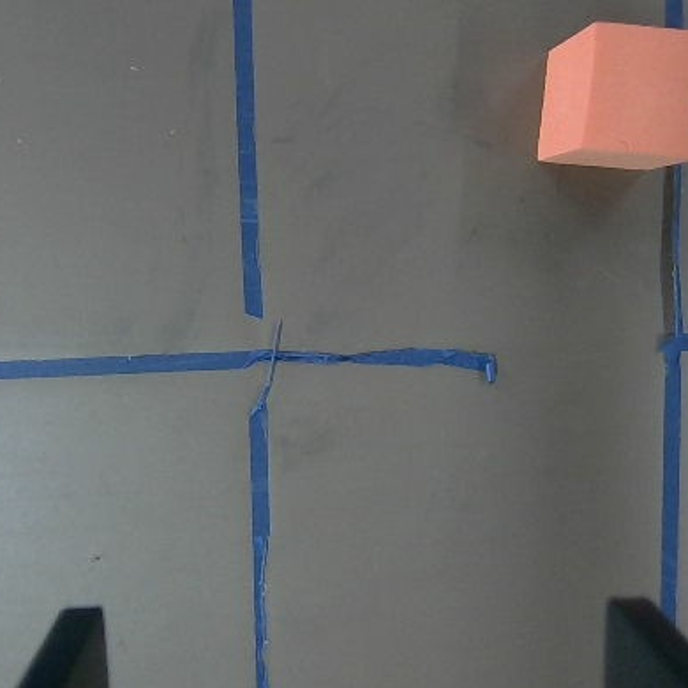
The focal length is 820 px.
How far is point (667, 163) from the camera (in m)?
0.404
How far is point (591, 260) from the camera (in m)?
0.452
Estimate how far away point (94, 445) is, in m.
0.450
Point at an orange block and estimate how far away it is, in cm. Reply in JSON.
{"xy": [625, 85], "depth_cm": 38.4}
